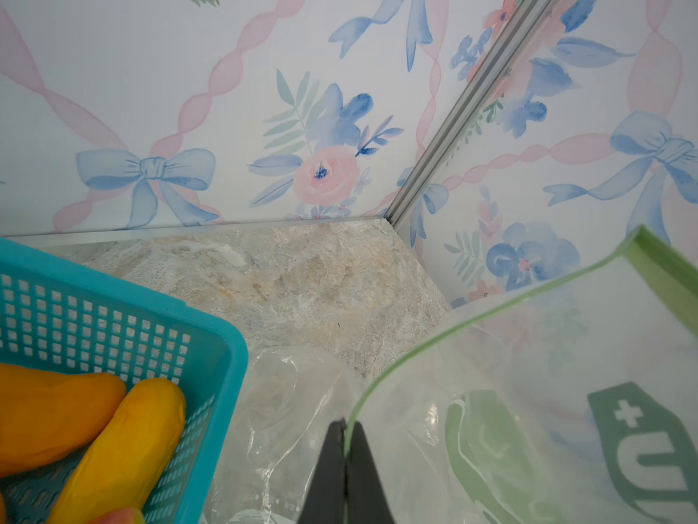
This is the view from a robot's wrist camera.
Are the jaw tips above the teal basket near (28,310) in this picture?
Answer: no
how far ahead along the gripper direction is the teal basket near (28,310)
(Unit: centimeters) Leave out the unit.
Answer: 12.6
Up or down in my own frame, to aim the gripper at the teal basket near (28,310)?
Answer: down
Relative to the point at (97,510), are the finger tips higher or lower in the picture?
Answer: higher
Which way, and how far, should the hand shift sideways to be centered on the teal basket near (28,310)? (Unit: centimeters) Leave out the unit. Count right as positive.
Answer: -24.6
